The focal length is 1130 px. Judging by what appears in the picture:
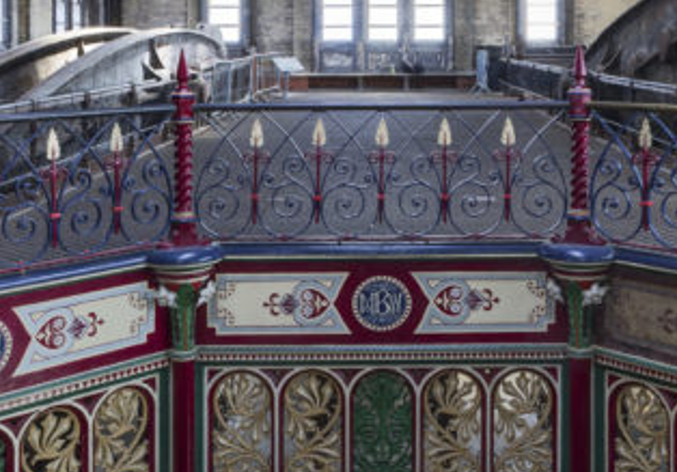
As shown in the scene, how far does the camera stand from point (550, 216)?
696cm

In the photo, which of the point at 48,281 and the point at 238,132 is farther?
the point at 238,132

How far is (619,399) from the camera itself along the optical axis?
6.40 m

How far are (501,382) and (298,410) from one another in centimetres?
121

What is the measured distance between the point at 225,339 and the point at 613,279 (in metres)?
2.24

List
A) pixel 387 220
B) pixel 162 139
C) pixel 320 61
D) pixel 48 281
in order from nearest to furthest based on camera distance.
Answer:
pixel 48 281, pixel 387 220, pixel 162 139, pixel 320 61

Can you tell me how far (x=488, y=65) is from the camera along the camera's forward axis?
66.2 ft

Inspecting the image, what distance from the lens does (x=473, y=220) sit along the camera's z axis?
22.8 ft

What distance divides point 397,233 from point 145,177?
59.6 inches

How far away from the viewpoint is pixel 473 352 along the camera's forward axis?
21.5 feet

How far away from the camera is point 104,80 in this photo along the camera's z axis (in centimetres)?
1053

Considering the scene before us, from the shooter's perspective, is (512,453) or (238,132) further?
(238,132)

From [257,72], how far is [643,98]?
9.66 meters

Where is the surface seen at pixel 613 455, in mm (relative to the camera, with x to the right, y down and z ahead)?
(1587, 1269, 6477)

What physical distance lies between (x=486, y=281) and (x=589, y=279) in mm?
609

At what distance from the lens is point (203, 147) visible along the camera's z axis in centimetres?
1076

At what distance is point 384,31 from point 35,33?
25.1ft

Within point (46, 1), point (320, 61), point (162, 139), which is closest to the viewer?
point (162, 139)

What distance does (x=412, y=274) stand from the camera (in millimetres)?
6527

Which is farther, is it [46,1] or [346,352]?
[46,1]

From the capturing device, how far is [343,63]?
23030 millimetres

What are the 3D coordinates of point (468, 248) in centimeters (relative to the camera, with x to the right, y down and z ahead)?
(74, 7, 641)

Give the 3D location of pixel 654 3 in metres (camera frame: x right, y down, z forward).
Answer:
(2.94, -2.17, 10.39)
